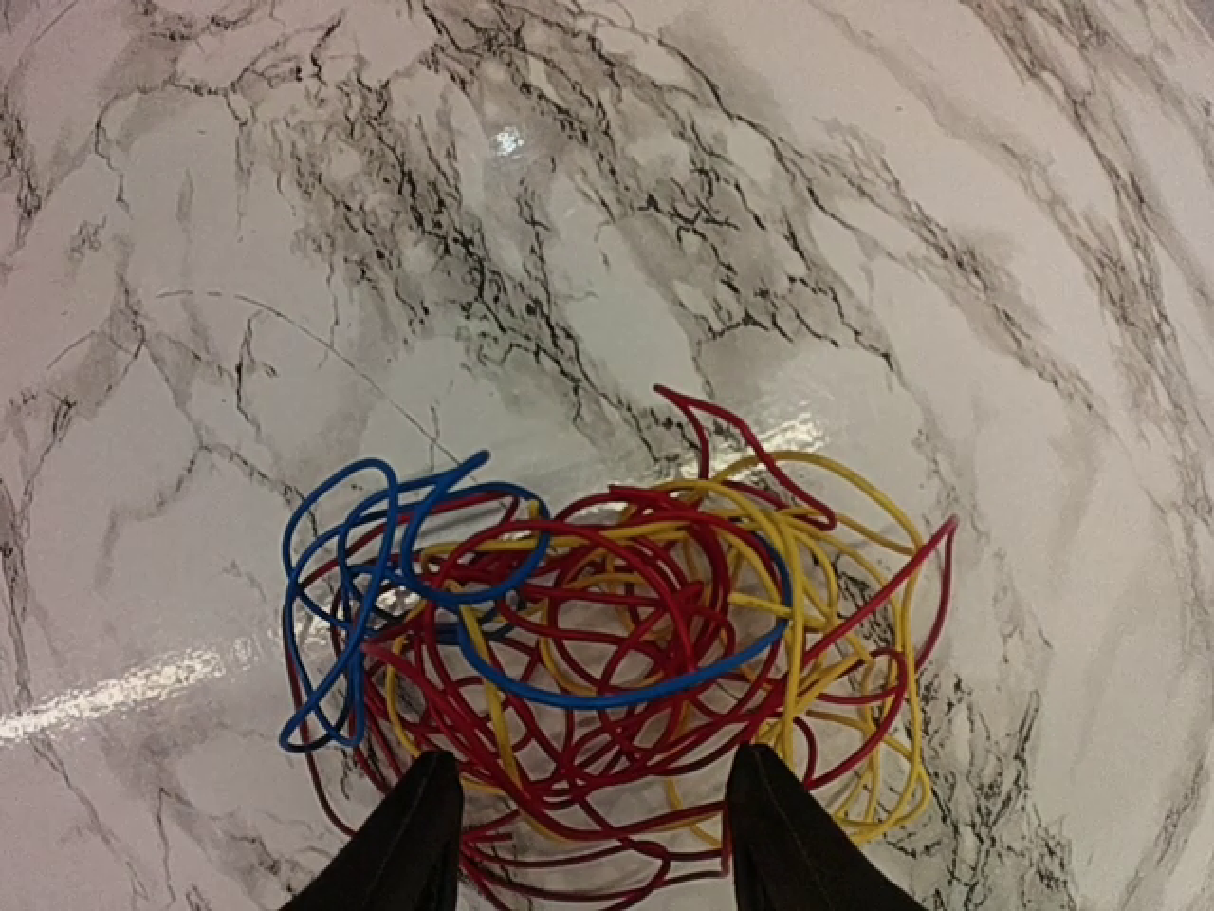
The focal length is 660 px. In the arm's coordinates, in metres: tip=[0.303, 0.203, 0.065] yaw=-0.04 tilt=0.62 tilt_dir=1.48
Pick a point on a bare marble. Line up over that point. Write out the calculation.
Bare marble: at (313, 236)
Spot straight below the gripper: (589, 716)
Offset right in the picture ~ -0.075 m
Offset up in the picture ~ 0.123 m
Picture right, in the arm's axes = (cos(yaw), sin(yaw)) = (cos(-0.04), sin(-0.04)) = (0.999, -0.040)
Picture up, in the arm's axes = (-sin(yaw), cos(yaw)) = (0.040, 0.999)
Move = offset right * picture right + offset up * picture up = -0.075 * (0.999, -0.040) + 0.123 * (0.040, 0.999) = (-0.070, 0.126) m
Target = tip + move = (0.303, 0.203) + (-0.070, 0.126) = (0.233, 0.329) m
Distance to move = sqrt((-0.070)**2 + 0.126**2) = 0.144 m
Lined up before moving (within 0.02 m)? 0.144 >= 0.02, so no
